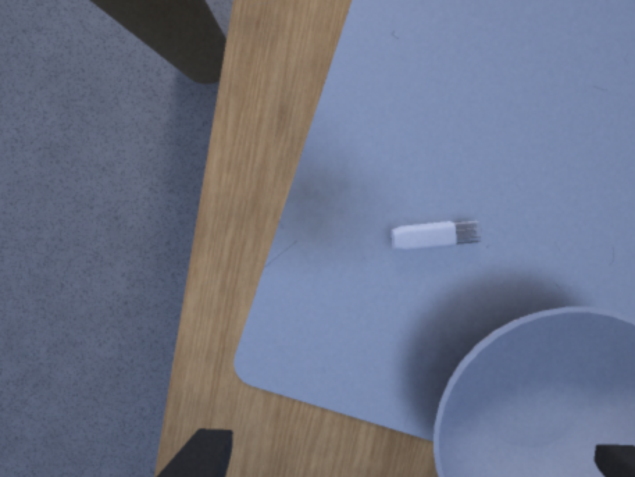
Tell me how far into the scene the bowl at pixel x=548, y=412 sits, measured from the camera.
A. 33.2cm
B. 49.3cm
A
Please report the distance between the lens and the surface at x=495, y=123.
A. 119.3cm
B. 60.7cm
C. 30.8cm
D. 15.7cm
C
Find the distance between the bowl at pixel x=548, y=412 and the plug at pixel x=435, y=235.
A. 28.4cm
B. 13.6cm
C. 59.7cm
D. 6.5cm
B
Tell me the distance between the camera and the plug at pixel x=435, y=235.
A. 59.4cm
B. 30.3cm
B
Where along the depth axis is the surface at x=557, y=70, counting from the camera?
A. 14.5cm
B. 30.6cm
B
